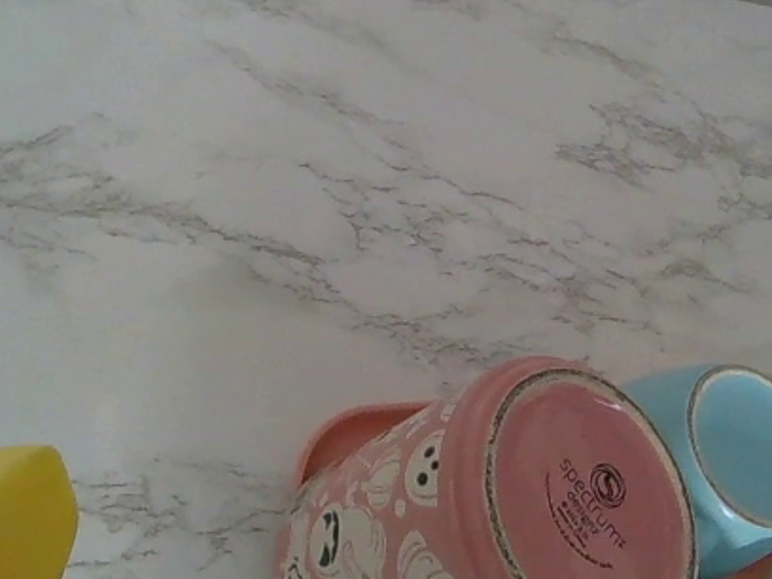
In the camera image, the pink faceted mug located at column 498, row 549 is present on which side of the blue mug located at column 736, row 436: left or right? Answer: left
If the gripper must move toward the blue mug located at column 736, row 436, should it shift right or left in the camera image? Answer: right
